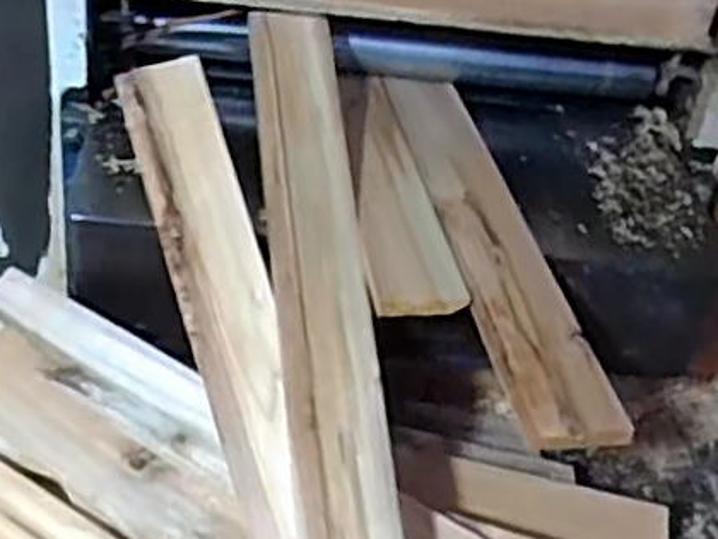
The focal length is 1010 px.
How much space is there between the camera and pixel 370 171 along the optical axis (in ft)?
2.733

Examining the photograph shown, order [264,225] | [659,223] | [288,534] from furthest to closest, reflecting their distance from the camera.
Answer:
[659,223] → [264,225] → [288,534]

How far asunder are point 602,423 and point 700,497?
0.391m

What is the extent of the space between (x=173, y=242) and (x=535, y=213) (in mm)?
306

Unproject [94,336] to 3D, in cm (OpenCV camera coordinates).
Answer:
(-20.3, 5.1, 77.0)

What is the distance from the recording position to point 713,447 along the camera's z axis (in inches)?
40.27

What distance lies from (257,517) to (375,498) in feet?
0.283

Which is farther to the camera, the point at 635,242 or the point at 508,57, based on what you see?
the point at 508,57

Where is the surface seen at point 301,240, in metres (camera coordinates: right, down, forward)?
(-0.043, -0.022, 0.759)

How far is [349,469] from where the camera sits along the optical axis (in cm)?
67.4

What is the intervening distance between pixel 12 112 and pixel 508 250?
0.452 meters

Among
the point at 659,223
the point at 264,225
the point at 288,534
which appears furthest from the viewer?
the point at 659,223

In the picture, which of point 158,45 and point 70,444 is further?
point 158,45

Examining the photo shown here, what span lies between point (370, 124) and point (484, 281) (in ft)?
0.707

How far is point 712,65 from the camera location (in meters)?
0.908

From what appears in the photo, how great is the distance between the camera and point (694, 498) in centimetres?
96.8

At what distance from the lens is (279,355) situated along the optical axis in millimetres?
727

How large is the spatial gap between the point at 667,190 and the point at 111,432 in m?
0.515

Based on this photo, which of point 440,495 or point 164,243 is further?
point 440,495

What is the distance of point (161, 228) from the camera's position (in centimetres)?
74.7

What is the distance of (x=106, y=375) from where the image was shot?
75.4 centimetres

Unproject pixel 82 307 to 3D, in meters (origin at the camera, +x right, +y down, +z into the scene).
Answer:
(-0.217, 0.030, 0.788)

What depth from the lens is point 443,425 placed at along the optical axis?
3.054 ft
